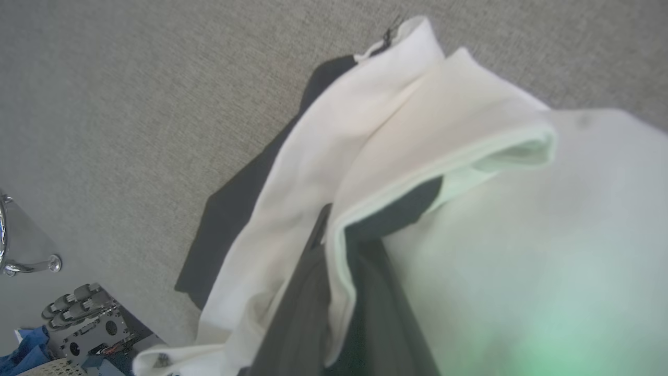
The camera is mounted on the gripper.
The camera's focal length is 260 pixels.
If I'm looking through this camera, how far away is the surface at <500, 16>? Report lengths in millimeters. 98
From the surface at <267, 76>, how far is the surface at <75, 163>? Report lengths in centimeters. 13.6
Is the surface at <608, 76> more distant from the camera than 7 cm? yes
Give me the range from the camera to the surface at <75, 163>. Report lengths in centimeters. 15.0
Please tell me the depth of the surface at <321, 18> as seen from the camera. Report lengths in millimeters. 111
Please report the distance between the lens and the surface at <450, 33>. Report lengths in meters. 0.102
